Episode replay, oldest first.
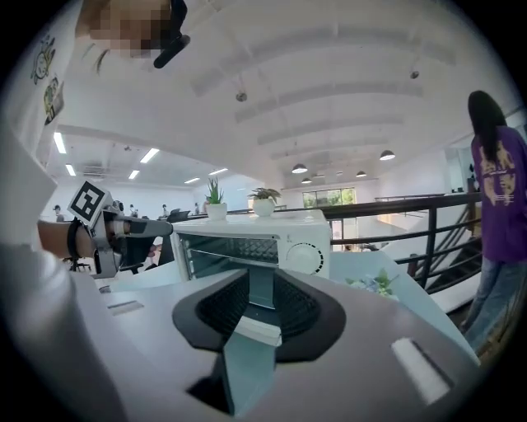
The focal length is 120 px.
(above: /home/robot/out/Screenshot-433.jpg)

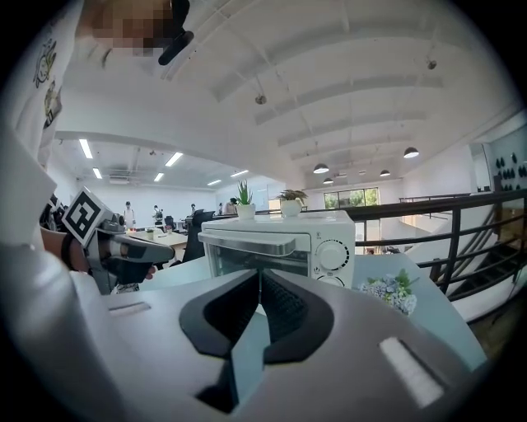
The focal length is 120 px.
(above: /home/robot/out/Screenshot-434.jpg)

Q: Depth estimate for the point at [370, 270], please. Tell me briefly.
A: Its depth is about 0.36 metres.
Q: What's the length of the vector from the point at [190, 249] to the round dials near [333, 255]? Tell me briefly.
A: That's roughly 1.39 metres.
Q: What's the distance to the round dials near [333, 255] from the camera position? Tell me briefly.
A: About 0.17 metres from the camera.
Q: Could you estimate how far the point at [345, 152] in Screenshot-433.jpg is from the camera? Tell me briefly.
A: Depth: 4.27 metres.
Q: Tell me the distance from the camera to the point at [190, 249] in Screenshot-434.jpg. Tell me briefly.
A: Its depth is about 1.17 metres.
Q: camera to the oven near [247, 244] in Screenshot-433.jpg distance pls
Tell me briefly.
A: It's roughly 0.51 metres from the lens.
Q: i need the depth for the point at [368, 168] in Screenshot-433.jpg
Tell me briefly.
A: Approximately 4.45 metres.
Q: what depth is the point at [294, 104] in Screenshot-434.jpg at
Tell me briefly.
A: I'd estimate 2.50 metres.
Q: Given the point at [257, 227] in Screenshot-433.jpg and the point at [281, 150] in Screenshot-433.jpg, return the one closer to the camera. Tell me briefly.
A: the point at [257, 227] in Screenshot-433.jpg
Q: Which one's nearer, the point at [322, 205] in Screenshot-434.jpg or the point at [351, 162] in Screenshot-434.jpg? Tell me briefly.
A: The point at [351, 162] in Screenshot-434.jpg is the nearer one.
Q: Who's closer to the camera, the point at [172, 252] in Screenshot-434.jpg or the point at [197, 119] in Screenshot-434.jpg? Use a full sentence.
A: It looks like the point at [172, 252] in Screenshot-434.jpg is nearer.
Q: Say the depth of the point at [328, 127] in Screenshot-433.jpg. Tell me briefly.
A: Around 3.26 metres.
